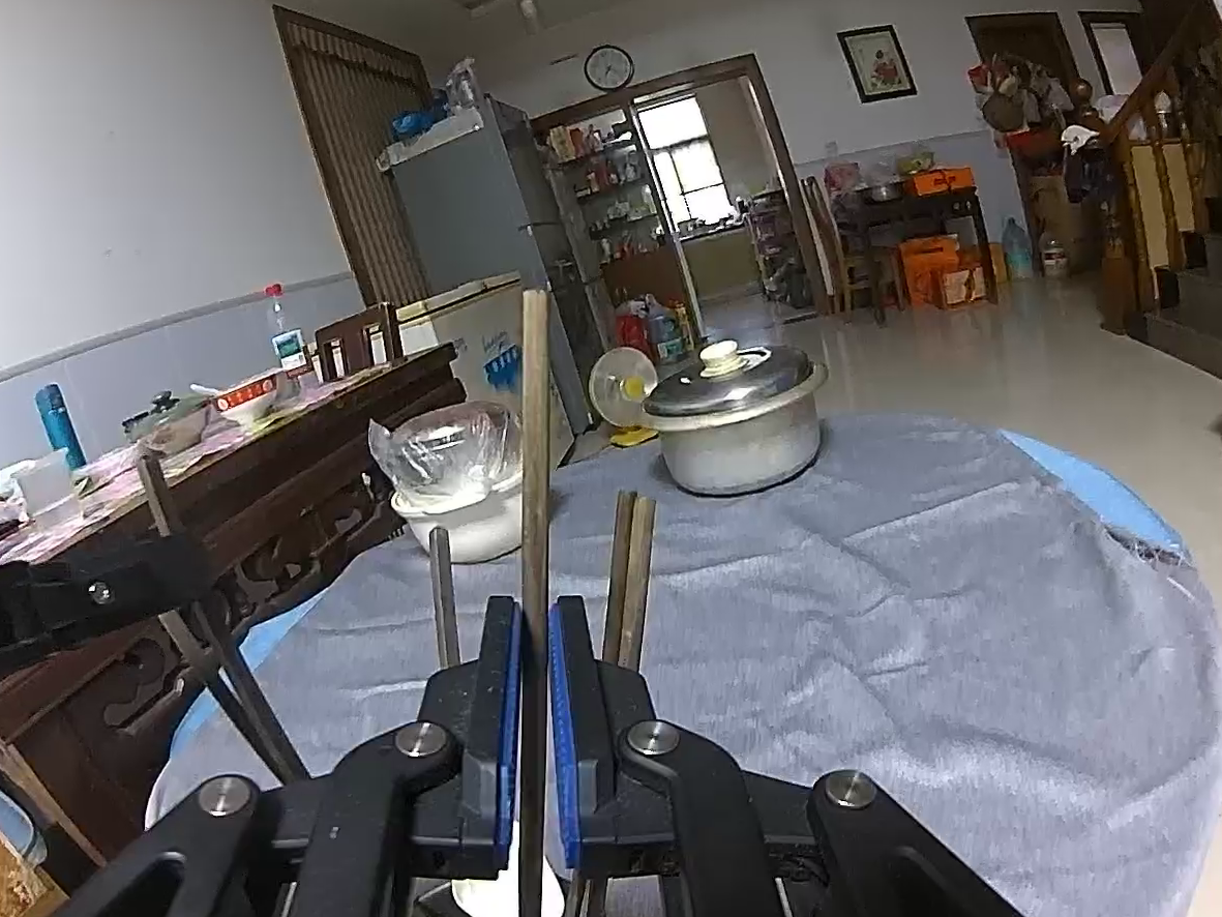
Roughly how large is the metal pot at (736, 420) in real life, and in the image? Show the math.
Actual size ≈ 15.7 cm
Opposite edges: (725, 495), (739, 347)
Size in pixels = √((739 - 725)² + (495 - 347)²) = 149 px
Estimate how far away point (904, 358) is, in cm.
274.1
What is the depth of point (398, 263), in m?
3.07
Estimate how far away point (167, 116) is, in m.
1.75
